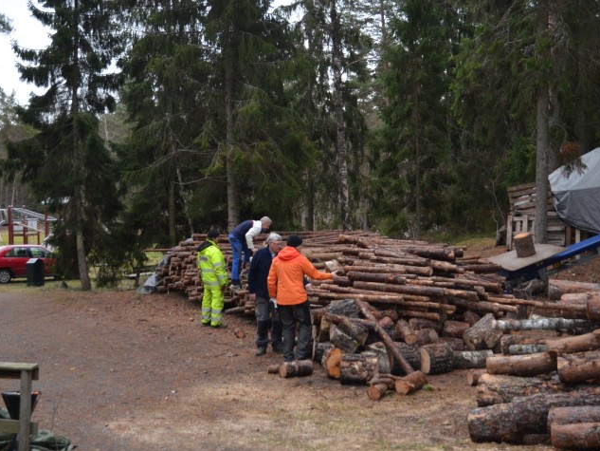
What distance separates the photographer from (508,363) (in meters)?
9.65

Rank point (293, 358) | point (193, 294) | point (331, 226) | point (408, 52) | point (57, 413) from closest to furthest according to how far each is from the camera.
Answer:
point (57, 413), point (293, 358), point (193, 294), point (408, 52), point (331, 226)

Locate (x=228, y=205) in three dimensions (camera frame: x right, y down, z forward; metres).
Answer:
(-2.19, -0.61, 24.15)

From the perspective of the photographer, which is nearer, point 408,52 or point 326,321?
point 326,321

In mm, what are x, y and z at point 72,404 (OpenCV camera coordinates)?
(-3109, 2445, 10824)

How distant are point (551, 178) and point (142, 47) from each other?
523 inches

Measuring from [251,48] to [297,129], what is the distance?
2832mm

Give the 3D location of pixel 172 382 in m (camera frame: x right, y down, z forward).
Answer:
(-2.00, 2.44, 12.39)

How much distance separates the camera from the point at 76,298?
23.5m

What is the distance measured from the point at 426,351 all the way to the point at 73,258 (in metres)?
18.3

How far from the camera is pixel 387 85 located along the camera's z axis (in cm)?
3224

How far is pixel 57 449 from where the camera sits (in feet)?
26.9

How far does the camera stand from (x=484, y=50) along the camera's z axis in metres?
20.6

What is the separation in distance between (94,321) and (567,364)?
12513 millimetres

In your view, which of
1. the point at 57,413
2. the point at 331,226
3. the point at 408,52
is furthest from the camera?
the point at 331,226

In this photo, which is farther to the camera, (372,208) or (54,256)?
(372,208)

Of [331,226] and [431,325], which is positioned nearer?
[431,325]

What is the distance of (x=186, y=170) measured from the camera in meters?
26.9

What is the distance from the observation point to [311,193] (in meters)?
30.1

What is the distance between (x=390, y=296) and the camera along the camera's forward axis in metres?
13.5

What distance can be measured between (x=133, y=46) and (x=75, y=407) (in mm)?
17380

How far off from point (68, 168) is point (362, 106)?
98.4 ft

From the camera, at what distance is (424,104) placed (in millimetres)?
31863
